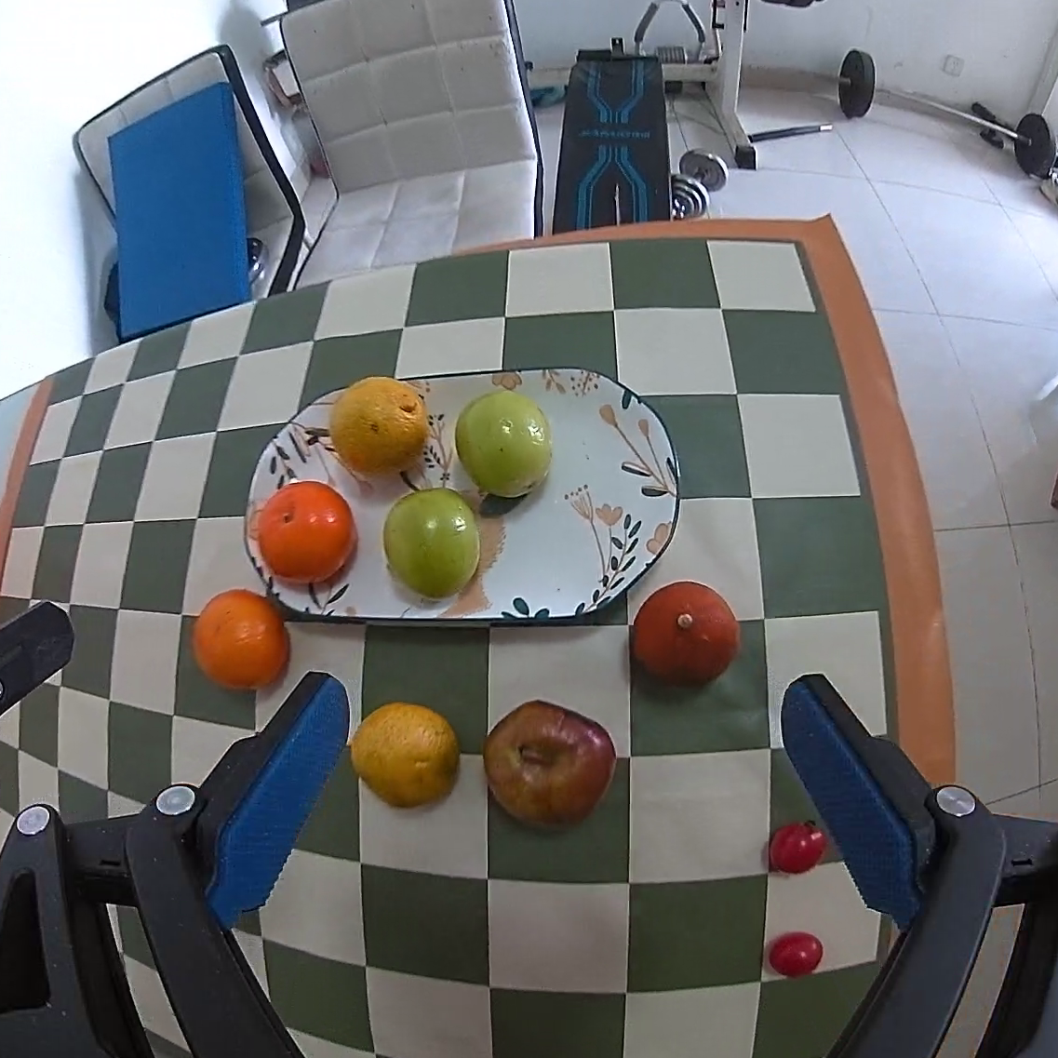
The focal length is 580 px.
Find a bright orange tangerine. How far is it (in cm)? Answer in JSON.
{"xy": [307, 531], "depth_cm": 29.6}
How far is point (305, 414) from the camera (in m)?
0.356
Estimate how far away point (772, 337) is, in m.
0.370
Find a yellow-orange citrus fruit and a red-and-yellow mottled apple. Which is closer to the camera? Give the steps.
Yellow-orange citrus fruit: at (379, 424), depth ≈ 30.4 cm
Red-and-yellow mottled apple: at (551, 759), depth ≈ 24.6 cm
Comparison: 24.6 < 30.4
Answer: red-and-yellow mottled apple
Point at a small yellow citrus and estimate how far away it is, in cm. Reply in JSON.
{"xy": [407, 755], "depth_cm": 25.6}
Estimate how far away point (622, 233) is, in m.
0.424
